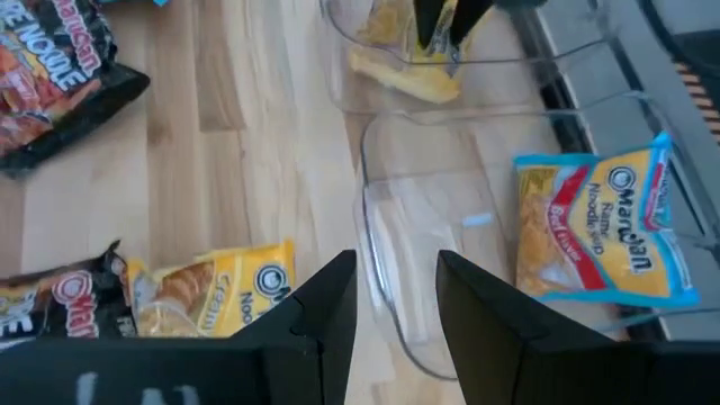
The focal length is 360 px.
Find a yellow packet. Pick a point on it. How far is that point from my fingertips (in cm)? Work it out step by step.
Where the fingertips would meet: pixel (406, 265), depth: about 10.9 cm
Yellow packet: pixel (204, 298), depth: about 24.1 cm
Ahead = object depth - fingertip depth = 24.1 - 10.9 = 13.2 cm
Right of the fingertips: about -12.2 cm
Down from the fingertips: about 4.5 cm
Total distance = sqrt(ahead^2 + right^2 + down^2) = sqrt(13.2^2 + (-12.2)^2 + 4.5^2) = 18.5 cm
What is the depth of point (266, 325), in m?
0.06
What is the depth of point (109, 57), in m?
0.29
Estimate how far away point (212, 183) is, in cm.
31.0
